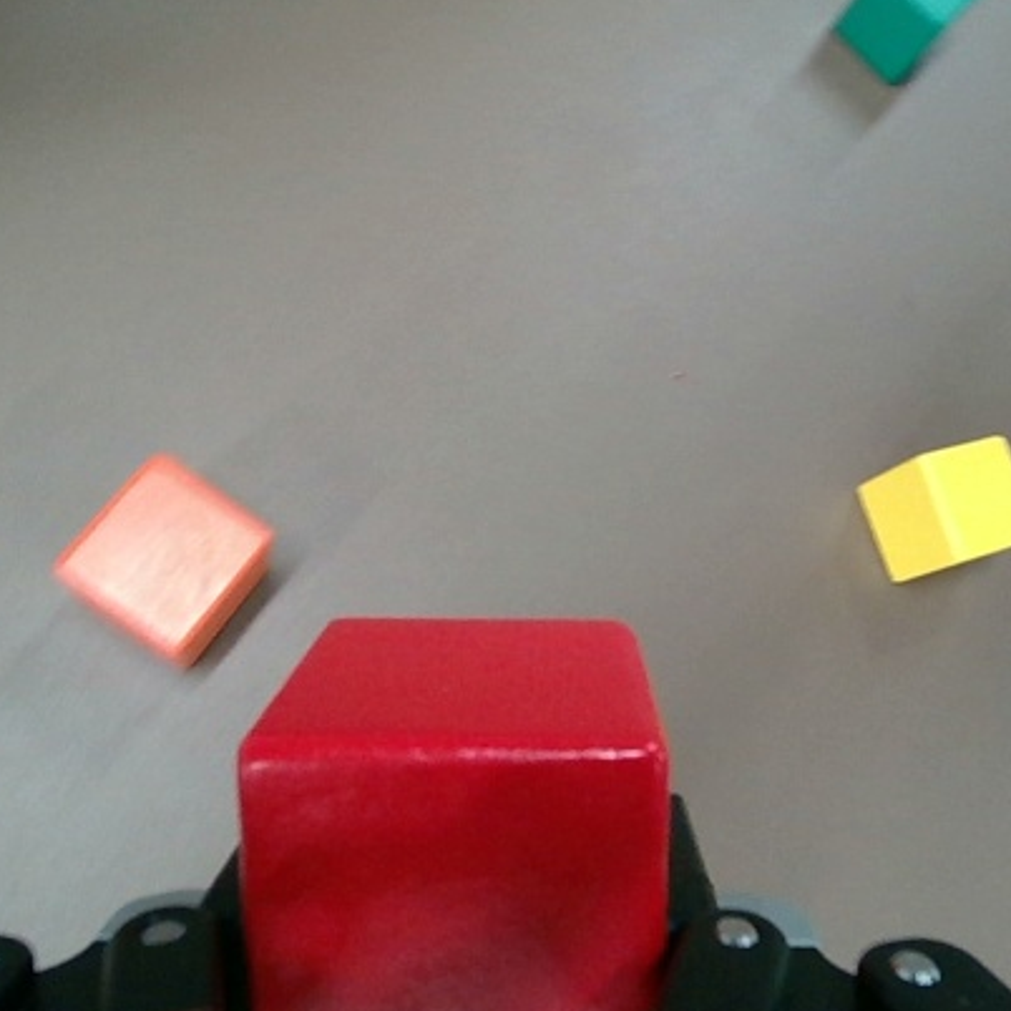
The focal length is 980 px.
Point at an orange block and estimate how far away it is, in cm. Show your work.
Location: (172, 554)
Edge pixels: (106, 506), (235, 610)
Size in pixels = sqrt((235 - 106)^2 + (610 - 506)^2) = 166 px
True size: about 5.5 cm
Depth = focal length * true size / size in pixels = 980 * 5.5 / 166 = 32.5 cm
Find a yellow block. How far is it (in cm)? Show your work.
Location: (956, 504)
Edge pixels: (932, 454), (965, 559)
Size in pixels = sqrt((965 - 932)^2 + (559 - 454)^2) = 110 px
True size: about 4.8 cm
Depth = focal length * true size / size in pixels = 980 * 4.8 / 110 = 42.8 cm
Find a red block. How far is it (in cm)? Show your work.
Location: (453, 780)
Edge pixels: (242, 843), (665, 843)
Size in pixels = 665 - 242 = 423 px
True size: about 4.9 cm
Depth = focal length * true size / size in pixels = 980 * 4.9 / 423 = 11.4 cm
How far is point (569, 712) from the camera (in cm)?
12.1
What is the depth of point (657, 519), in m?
0.434
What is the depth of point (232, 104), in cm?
43.7
